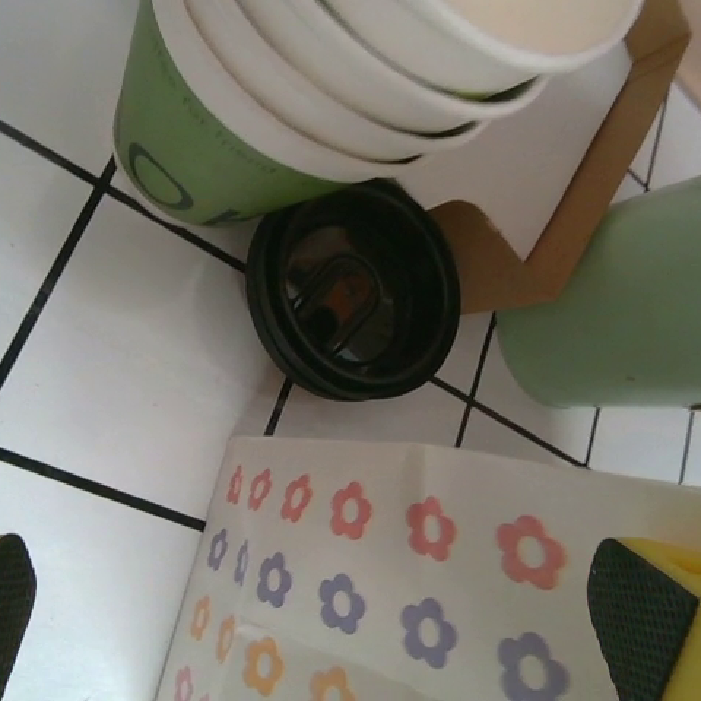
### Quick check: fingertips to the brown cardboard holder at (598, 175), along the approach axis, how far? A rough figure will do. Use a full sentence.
Along where the gripper points, the separation between its tips and the brown cardboard holder at (598, 175) is 23 centimeters.

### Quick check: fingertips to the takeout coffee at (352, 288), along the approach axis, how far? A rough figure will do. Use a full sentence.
Along where the gripper points, the separation between its tips and the takeout coffee at (352, 288) is 16 centimeters.

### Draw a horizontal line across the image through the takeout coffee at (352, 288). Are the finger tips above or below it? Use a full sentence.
The finger tips appear below the takeout coffee at (352, 288) in the image.

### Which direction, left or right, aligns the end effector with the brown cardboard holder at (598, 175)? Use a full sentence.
Relative to the gripper, the brown cardboard holder at (598, 175) is on the right.

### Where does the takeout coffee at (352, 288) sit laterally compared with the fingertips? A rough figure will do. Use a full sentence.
In the left-right direction, the takeout coffee at (352, 288) is displaced from the claw by 2 centimeters to the right.

